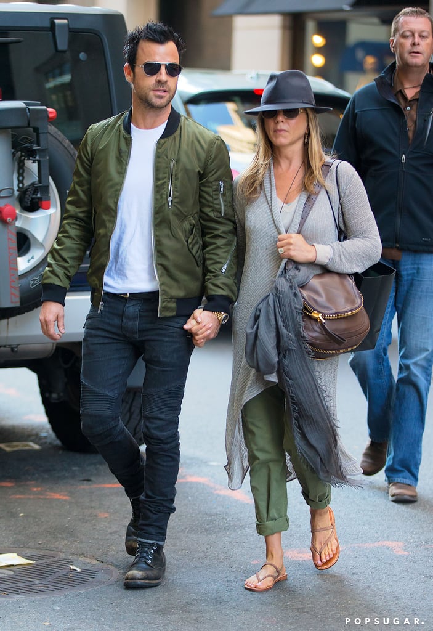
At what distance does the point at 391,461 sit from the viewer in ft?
32.0

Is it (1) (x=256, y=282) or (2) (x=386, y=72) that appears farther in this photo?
(2) (x=386, y=72)

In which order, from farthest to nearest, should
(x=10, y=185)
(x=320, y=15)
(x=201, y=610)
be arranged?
(x=320, y=15) > (x=10, y=185) > (x=201, y=610)

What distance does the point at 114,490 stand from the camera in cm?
1009

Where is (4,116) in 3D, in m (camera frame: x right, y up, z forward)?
(-0.86, 0.81, 8.44)

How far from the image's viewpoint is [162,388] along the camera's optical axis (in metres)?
7.62

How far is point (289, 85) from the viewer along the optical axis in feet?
24.5

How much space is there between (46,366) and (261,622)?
3.82 meters

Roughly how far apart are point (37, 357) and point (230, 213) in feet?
7.90

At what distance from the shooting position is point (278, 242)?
7332mm

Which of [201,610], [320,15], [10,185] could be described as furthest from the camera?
[320,15]

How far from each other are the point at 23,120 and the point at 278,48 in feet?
80.0

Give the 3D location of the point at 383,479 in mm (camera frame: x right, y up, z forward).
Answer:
(845, -828, 10555)

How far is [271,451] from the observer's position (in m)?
7.68

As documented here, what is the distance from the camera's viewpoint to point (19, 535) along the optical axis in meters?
8.77

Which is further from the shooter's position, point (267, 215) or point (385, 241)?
point (385, 241)

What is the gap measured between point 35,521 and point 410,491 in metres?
1.77

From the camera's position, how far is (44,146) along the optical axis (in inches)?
346

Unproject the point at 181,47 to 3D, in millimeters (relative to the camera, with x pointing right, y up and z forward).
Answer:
(-130, 994, 7742)

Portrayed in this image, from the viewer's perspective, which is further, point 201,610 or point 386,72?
point 386,72

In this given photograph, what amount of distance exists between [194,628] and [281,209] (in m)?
1.62

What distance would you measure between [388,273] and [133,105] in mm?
1258

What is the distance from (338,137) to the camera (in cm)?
995
